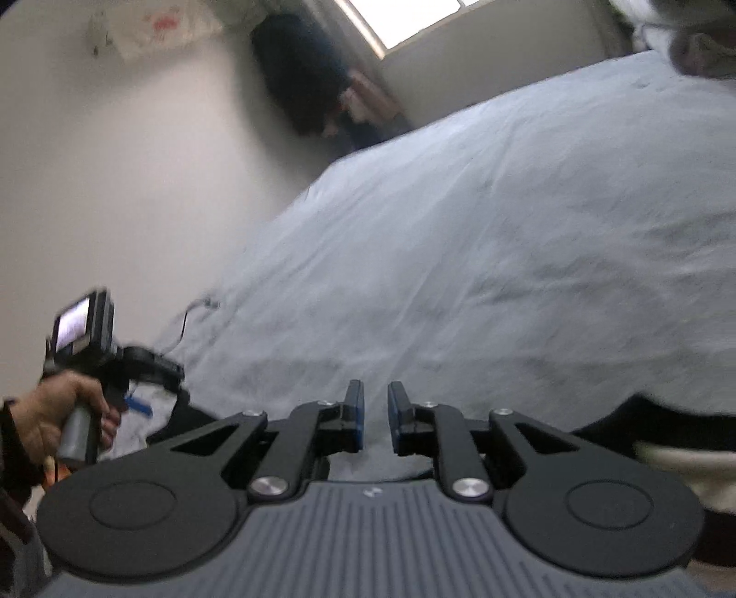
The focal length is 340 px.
Query: How far back from the lens is pixel 215,185, in metres? Round it. Answer in a sentence.
Result: Pixel 215,185 appears at a camera distance of 1.8m.
Query: Find the distance between pixel 204,73 and the camera. Give it in metres. Round it. Answer in a sentence.
Result: Pixel 204,73 is at a depth of 1.7m.
Query: Taking depth into account, what's the distance between pixel 204,73 and pixel 651,280, in metres? Round it. Answer in a sentence.
Result: The actual distance between pixel 204,73 and pixel 651,280 is close to 2.5m.
Query: please estimate depth for pixel 480,99
Give it in metres. Round it. Answer in a sentence.
Result: The distance from the camera to pixel 480,99 comes out to 1.8m.
Query: how far is pixel 215,185 from pixel 588,153 in real life
Give it in metres. Round it. Tell me briefly.
Result: Straight-line distance, pixel 588,153 to pixel 215,185: 1.9m.
Query: Of pixel 651,280 and pixel 372,269, which has the smaller depth? Answer in a sentence.
Result: Between pixel 372,269 and pixel 651,280, the nearer to the camera turns out to be pixel 651,280.
Query: Estimate the true distance between pixel 480,99 and pixel 157,174. Give it in metres. Round it. Answer in a sentence.
Result: Pixel 157,174 lies at a distance from pixel 480,99 of about 2.0m.
Query: So how far away from us is pixel 588,153 in this picture, in metres? Round it. Answer in a sentence.
Result: The camera is separated from pixel 588,153 by 0.3m.
